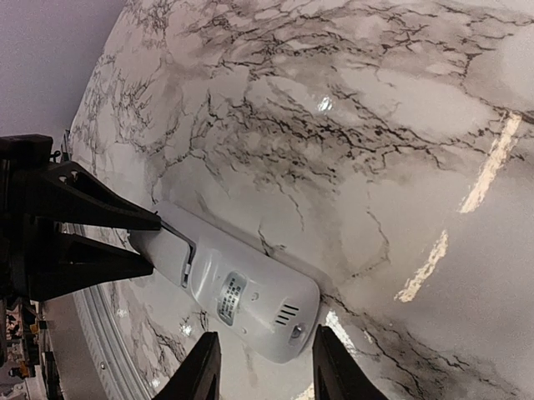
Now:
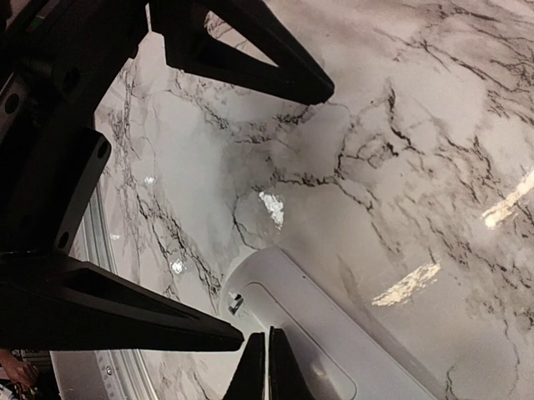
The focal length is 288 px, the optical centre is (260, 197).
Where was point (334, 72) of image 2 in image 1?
[187, 97]
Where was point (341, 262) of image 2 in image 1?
[197, 193]
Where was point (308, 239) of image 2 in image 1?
[182, 189]
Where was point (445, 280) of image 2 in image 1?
[240, 176]
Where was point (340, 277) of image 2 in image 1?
[197, 201]
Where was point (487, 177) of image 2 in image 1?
[251, 113]
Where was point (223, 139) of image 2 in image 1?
[144, 157]
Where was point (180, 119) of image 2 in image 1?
[124, 156]
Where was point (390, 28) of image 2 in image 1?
[209, 61]
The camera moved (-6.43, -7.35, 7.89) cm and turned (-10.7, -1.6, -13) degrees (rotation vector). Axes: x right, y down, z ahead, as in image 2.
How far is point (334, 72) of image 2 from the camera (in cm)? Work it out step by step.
Match in image 1: (187, 97)
Lens distortion: too large to triangulate
Depth by eye: about 12.4 cm
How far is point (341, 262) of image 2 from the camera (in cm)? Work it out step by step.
Match in image 1: (197, 193)
Lens distortion: small
Corrected for the turn = (197, 193) rotated by (10.7, 1.6, 13) degrees = (213, 125)
Shift in y = 125 - 262 = -137 px
Pixels from centre = 125 - 197 = -72 px
Depth = (focal length * move down - pixels from centre * move ahead) / shift = (288 * (-7.35) - (-72) * 7.89) / (-137) = (-2116.8 - (-568.08)) / (-137) = -1548.72 / (-137) = 11.3 cm
